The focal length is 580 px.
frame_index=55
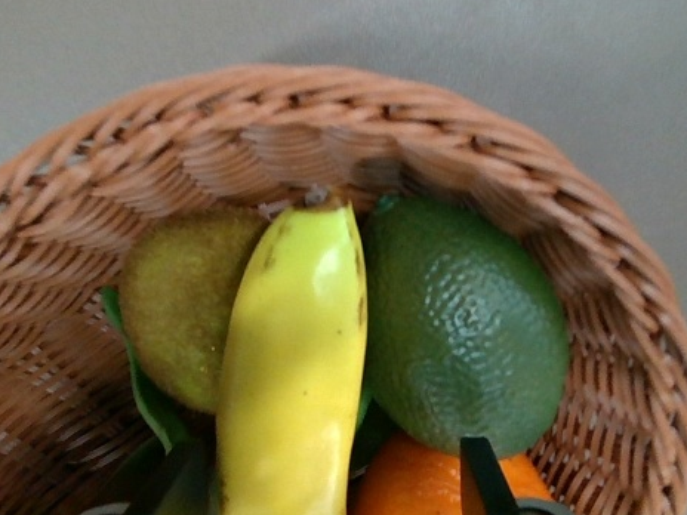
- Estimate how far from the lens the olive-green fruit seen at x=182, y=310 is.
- 6.4 in.
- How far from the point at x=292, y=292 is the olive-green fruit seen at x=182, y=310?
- 1.7 in.
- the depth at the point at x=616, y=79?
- 8.1 in.
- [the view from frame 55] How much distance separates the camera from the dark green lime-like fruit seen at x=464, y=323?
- 5.9 in.
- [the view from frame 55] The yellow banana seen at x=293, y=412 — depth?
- 5.5 in.
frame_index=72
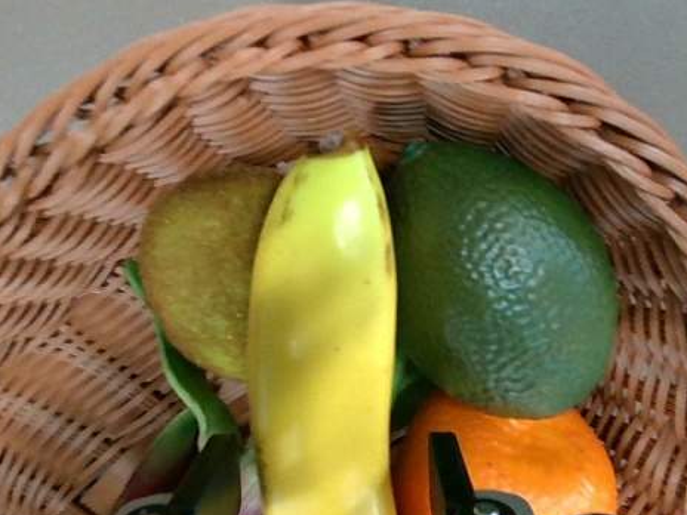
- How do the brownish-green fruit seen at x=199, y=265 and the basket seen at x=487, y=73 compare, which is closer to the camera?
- The basket.
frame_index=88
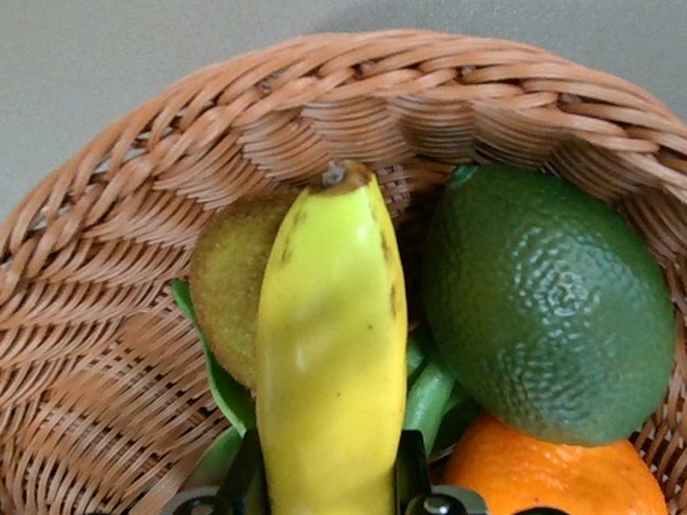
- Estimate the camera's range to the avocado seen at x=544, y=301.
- 5.3 in.
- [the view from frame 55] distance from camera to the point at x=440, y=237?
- 6.1 in.
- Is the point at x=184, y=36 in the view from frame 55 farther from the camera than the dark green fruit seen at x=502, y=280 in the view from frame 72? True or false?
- True.
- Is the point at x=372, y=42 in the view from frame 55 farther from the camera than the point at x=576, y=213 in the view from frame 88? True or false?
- True.
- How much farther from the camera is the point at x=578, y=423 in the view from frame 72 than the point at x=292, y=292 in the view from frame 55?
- 1.7 in.
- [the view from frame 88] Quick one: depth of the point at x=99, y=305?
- 7.7 in.
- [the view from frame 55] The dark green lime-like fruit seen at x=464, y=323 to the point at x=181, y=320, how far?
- 3.1 in.
